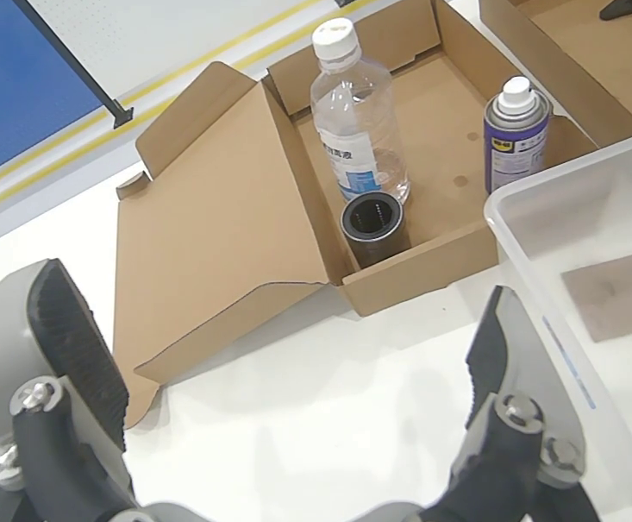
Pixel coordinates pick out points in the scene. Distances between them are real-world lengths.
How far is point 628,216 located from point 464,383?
18.2cm

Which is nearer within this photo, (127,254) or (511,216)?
(511,216)

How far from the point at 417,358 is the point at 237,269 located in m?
0.175

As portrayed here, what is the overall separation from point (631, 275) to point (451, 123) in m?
0.223

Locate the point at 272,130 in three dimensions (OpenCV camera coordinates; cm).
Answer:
(-4.7, -14.0, 44.2)

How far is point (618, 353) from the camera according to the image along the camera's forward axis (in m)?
0.297

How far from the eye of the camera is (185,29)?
2212 mm

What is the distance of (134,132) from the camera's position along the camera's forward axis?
2341 mm

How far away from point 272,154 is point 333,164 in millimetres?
87

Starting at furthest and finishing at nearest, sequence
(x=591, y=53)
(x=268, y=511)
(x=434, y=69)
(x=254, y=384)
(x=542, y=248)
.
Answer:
(x=434, y=69) → (x=591, y=53) → (x=254, y=384) → (x=542, y=248) → (x=268, y=511)

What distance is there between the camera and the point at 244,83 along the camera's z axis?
0.497 meters

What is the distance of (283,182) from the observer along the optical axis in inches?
15.73

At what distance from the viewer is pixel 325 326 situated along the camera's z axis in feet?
1.243

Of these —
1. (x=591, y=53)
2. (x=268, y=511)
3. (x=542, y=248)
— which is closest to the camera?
(x=268, y=511)

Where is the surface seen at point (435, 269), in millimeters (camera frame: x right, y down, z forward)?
(95, 7, 336)

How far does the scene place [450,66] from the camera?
0.493 meters

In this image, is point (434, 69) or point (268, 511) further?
point (434, 69)

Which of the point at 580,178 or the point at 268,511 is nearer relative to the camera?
the point at 580,178

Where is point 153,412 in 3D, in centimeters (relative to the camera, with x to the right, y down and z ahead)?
(-16.0, 14.9, 39.0)

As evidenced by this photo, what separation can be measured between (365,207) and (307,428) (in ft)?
0.617

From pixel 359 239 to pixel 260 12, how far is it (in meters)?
2.390

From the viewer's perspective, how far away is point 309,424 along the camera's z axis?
1.114 ft

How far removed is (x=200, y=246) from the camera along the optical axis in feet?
1.408
